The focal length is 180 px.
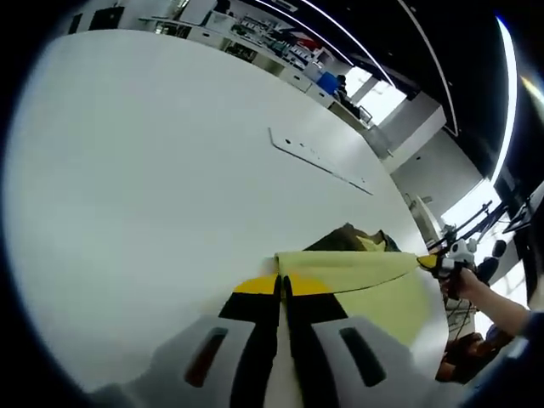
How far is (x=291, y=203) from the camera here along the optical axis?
0.633 feet

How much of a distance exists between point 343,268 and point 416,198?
230.6 centimetres

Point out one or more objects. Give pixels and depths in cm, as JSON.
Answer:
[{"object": "very wide white table", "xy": [153, 195], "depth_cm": 10.7}]

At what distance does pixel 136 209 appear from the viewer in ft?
0.30

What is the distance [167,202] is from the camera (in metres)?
0.11

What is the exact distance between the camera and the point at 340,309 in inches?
2.69

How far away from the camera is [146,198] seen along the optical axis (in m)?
0.10

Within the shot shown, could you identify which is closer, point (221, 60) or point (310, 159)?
point (310, 159)

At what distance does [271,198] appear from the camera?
18.0cm

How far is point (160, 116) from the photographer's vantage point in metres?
0.15

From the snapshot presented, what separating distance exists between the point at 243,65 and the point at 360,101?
19.812 feet

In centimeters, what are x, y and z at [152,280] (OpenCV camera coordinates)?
(-7.5, 4.7, 7.7)

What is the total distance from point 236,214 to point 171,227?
0.181ft

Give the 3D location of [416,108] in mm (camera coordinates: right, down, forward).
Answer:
(3210, -2161, 2925)

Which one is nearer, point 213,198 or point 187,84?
point 213,198

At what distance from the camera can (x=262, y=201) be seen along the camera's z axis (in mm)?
170

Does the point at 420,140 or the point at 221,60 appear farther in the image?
the point at 420,140

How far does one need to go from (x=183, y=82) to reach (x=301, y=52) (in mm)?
6314
